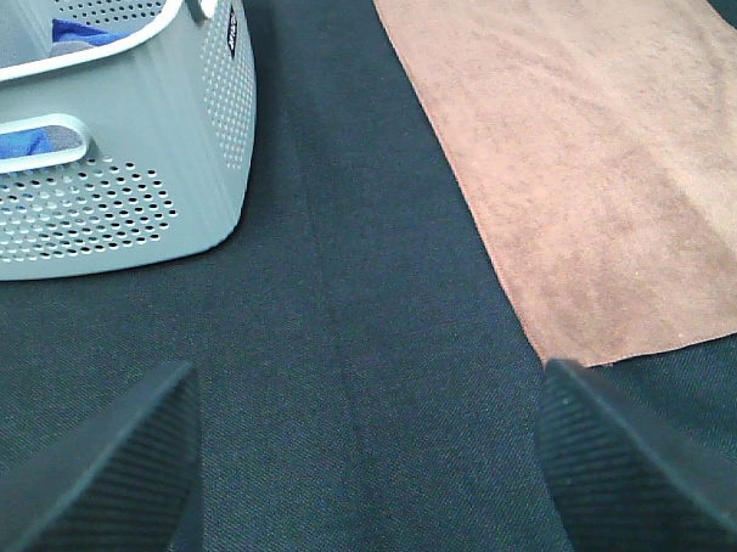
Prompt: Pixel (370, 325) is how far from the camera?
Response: ~41.6 cm

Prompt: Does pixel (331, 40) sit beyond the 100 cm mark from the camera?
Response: no

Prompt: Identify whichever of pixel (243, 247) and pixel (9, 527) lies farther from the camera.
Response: pixel (243, 247)

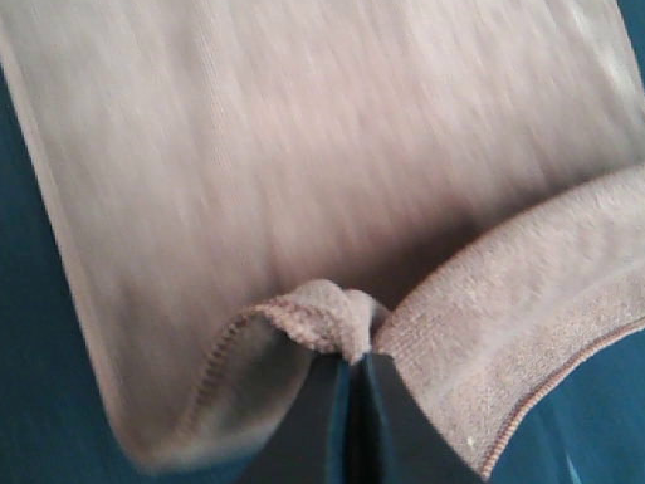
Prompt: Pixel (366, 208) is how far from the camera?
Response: ~24.7 cm

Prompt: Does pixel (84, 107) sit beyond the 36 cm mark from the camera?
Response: no

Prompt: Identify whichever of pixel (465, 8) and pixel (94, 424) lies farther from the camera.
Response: pixel (465, 8)

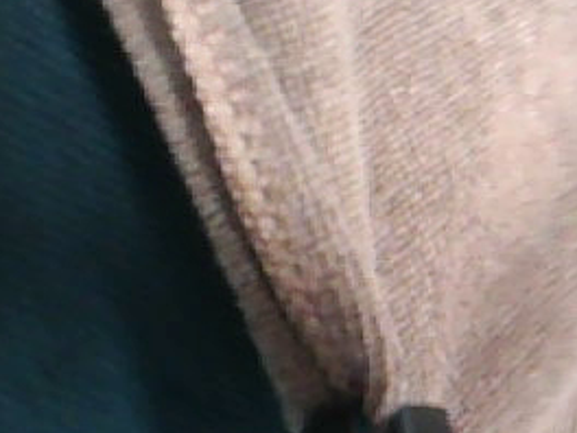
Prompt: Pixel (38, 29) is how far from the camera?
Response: ~14.4 cm

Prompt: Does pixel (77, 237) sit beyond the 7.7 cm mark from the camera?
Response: yes

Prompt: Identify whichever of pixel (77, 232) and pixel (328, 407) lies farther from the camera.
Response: pixel (77, 232)

